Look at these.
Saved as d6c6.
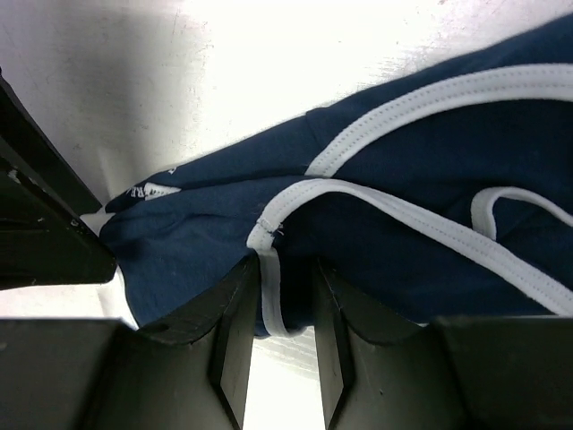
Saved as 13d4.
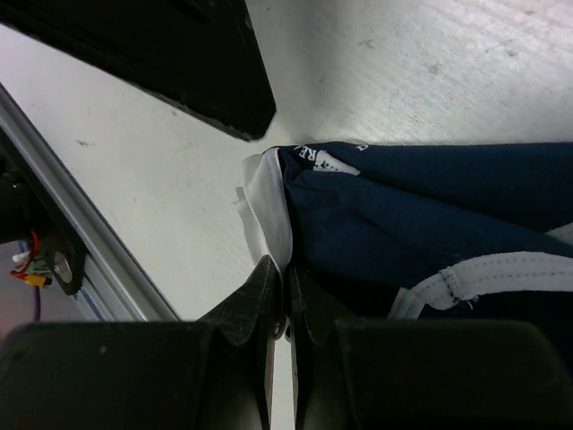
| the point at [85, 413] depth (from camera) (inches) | 1.1 |
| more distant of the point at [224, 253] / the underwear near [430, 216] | point at [224, 253] |
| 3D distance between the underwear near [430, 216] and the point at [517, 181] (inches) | 1.0 |
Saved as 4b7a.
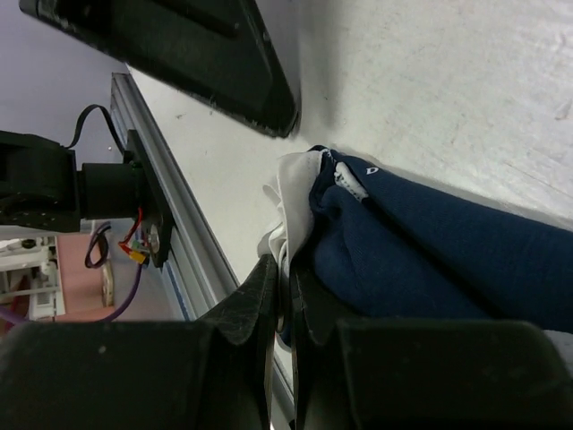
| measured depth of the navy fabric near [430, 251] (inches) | 3.7 |
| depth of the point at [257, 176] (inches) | 7.3 |
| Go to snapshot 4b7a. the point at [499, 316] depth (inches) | 3.1 |
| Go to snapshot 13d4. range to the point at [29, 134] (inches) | 13.0 |
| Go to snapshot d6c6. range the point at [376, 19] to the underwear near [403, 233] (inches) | 2.9 |
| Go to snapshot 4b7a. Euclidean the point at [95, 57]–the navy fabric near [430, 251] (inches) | 25.6 |
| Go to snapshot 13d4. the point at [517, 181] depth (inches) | 3.7 |
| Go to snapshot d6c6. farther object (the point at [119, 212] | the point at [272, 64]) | point at [119, 212] |
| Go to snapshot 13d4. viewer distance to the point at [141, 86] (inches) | 3.6 |
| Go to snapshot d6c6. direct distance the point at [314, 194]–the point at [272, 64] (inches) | 2.1 |
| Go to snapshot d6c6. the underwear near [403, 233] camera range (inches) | 4.9 |
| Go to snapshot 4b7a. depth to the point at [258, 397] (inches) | 2.8 |
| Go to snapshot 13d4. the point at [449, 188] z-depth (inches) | 4.2 |
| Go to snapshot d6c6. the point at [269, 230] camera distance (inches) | 5.1 |
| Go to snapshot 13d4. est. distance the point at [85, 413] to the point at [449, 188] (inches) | 4.1 |
